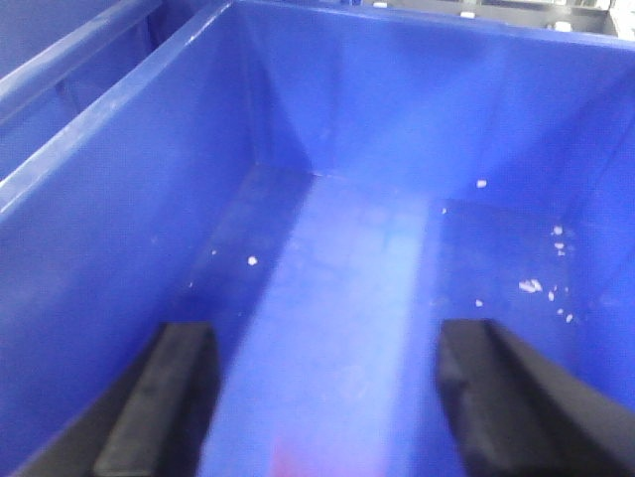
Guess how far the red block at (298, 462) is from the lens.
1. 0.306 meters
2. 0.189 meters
1. 0.306 meters
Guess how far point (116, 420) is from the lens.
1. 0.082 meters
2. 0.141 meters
1. 0.082 meters
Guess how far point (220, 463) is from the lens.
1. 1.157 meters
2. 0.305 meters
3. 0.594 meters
2. 0.305 meters
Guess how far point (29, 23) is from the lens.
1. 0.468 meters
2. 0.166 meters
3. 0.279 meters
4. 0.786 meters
1. 0.468 meters
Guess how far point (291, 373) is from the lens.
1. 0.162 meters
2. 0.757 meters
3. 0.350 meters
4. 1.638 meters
3. 0.350 meters
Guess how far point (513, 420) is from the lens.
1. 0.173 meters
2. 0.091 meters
2. 0.091 meters
